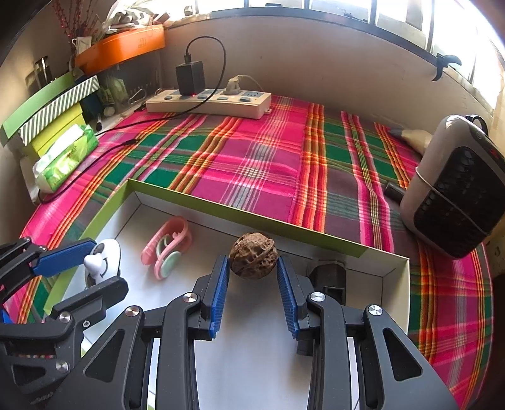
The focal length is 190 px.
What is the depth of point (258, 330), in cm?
11.1
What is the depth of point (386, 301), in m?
0.107
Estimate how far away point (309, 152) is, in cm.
23.1
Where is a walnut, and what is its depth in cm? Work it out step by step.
Position in the image: (253, 255)
Opposite edges: (241, 278), (265, 236)
Apparent size = √((265 − 241)² + (278 − 236)²) = 48 px
Physical size ≈ 3.0 cm
Depth = focal length × physical size / apparent size = 190 × 3.0 / 48 = 11.9 cm
